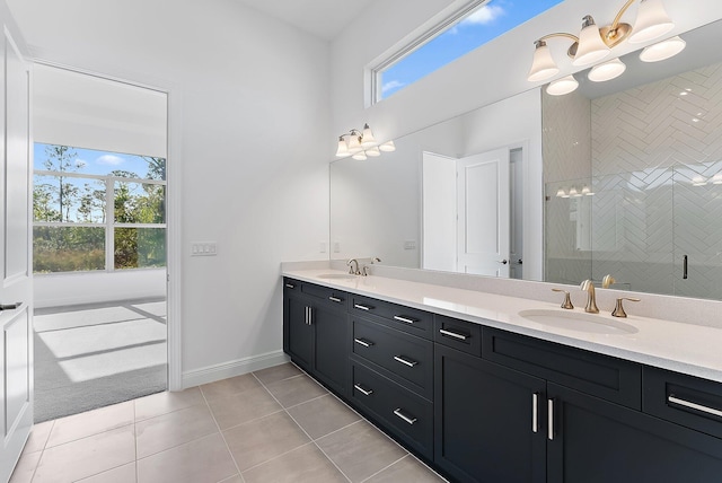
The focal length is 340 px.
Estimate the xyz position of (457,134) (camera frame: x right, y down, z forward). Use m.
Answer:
(0.64, -0.71, 2.23)

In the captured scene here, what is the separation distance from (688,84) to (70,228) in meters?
7.34

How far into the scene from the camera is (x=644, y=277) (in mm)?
1463

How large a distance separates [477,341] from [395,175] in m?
1.68

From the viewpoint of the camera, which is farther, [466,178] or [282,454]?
[466,178]

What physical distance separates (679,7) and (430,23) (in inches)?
57.1

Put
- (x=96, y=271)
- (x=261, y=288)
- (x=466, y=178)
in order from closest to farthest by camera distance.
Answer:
(x=466, y=178), (x=261, y=288), (x=96, y=271)

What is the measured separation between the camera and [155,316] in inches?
196

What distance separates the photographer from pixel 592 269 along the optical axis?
5.36ft

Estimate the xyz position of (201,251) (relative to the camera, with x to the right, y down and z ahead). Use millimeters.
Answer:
(-1292, 78, 2729)

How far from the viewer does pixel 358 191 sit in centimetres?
315

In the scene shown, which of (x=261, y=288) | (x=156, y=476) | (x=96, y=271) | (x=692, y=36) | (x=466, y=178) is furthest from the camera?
(x=96, y=271)

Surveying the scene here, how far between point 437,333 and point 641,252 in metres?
0.96

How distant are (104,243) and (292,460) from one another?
589 cm

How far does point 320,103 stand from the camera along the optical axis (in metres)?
3.41

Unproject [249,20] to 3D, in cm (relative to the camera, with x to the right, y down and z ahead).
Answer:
(-97, -193, 296)

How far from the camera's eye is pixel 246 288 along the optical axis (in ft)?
9.70

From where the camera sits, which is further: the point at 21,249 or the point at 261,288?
the point at 261,288

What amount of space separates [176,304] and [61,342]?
2.29m

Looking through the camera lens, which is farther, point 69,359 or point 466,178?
point 69,359

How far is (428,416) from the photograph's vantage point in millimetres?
1684

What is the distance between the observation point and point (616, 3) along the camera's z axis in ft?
4.98

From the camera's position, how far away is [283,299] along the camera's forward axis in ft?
10.3
